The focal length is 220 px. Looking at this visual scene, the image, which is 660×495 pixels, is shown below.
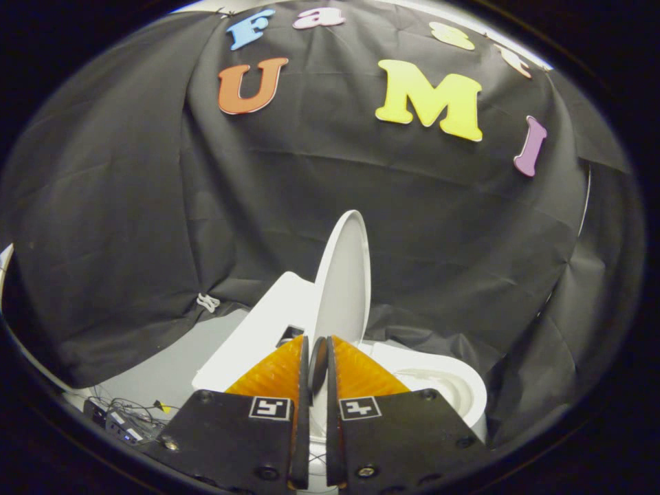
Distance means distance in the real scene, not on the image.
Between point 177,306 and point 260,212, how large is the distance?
0.829 meters

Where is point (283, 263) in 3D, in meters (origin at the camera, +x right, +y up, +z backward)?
(-0.239, -0.095, -1.127)

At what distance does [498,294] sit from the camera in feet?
2.735

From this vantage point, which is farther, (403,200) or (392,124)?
(403,200)

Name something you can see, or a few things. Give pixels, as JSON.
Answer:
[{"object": "toilet lid", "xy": [344, 276]}, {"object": "small box", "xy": [122, 419]}]

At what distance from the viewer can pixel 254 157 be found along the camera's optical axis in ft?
2.882

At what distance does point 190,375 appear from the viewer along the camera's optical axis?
699 mm

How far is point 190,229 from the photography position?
1044 mm

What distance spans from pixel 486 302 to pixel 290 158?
1.211 m

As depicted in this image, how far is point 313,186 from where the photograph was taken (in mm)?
891

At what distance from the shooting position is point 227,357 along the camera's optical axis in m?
0.279

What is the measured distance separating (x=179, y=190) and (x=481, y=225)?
1.426 meters

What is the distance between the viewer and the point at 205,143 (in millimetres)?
833

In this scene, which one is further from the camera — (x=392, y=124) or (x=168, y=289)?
(x=168, y=289)

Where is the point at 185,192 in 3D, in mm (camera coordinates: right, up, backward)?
(-746, 332, -938)

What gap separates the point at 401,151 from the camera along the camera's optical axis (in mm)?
727

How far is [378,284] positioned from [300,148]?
2.626 feet
